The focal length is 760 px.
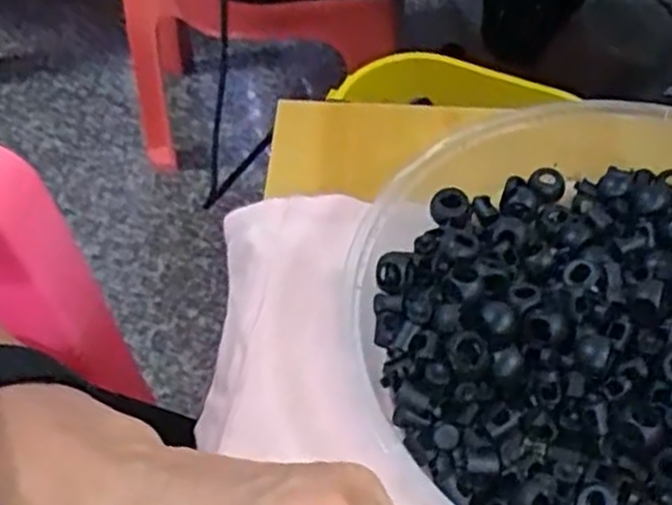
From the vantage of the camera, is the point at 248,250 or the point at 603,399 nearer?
the point at 603,399

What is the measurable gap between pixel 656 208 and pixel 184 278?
75.3cm

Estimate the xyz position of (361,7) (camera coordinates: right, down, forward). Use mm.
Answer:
(30, -252, 826)

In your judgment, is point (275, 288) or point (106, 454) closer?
point (106, 454)

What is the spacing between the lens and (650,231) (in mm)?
329

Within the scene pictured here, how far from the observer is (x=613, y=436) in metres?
0.266

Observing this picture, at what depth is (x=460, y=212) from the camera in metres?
0.332

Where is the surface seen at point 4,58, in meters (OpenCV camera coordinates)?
(-0.486, -0.283, 1.259)

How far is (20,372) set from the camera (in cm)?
25.8

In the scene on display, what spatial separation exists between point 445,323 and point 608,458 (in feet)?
0.263

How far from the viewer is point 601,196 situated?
1.163 feet

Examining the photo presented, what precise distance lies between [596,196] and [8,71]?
108.6 cm

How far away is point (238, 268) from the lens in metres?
0.357

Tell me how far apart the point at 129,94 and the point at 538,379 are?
1061mm

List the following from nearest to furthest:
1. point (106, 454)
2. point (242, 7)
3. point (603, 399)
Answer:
1. point (106, 454)
2. point (603, 399)
3. point (242, 7)

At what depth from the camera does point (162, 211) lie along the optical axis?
3.517 ft

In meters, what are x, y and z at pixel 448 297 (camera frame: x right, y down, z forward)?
(0.045, 0.018, 0.301)

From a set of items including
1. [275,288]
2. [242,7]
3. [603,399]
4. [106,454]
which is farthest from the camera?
[242,7]

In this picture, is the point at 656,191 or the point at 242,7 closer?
the point at 656,191

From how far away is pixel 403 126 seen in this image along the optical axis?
40.9 centimetres

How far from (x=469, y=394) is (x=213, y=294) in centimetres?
73.9

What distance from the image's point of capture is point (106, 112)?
1.193m

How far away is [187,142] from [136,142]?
0.077m
